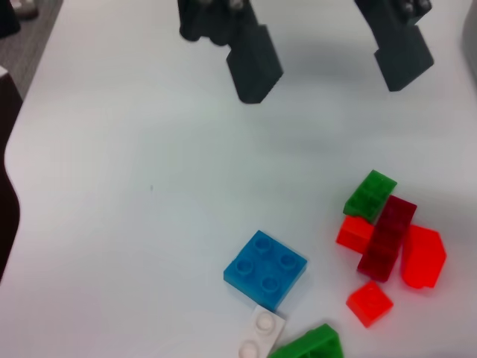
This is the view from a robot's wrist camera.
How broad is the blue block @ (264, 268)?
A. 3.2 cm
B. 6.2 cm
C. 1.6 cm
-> A. 3.2 cm
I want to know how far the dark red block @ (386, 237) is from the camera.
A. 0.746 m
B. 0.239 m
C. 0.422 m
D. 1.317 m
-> B. 0.239 m
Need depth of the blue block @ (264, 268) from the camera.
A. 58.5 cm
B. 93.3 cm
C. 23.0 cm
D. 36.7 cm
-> C. 23.0 cm
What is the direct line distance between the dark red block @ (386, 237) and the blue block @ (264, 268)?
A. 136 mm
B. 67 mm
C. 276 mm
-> B. 67 mm
